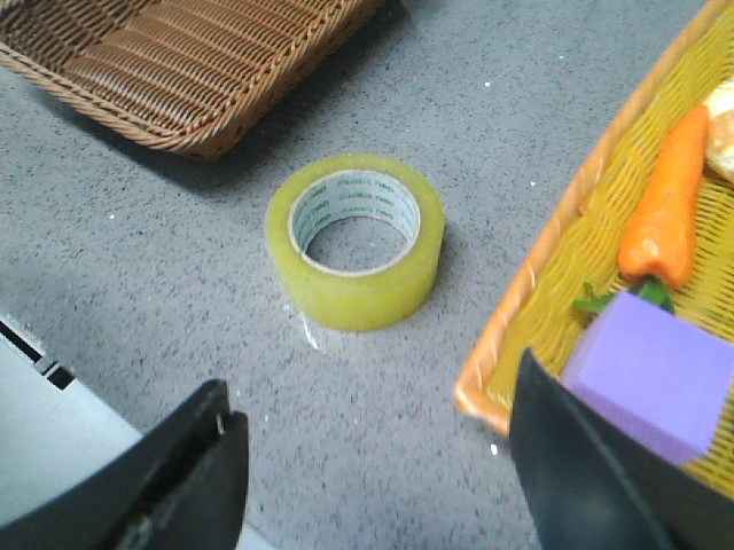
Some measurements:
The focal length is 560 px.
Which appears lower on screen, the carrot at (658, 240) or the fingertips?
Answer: In the picture, the fingertips appear lower than the carrot at (658, 240).
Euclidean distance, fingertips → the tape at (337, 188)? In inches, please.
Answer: I'd put it at 10.8 inches.
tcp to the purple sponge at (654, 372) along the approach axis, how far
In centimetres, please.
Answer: 13.1 centimetres more.
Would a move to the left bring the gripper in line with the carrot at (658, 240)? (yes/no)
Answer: no
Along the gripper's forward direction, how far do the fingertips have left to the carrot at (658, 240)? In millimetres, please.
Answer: About 219 millimetres, forward only.
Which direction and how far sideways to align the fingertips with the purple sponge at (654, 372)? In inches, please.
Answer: Looks like 5.1 inches right.
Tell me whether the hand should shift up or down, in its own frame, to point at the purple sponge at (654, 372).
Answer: Move the gripper down.
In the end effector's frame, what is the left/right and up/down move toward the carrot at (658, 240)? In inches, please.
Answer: Move the gripper 6.6 inches right and 1.3 inches down.
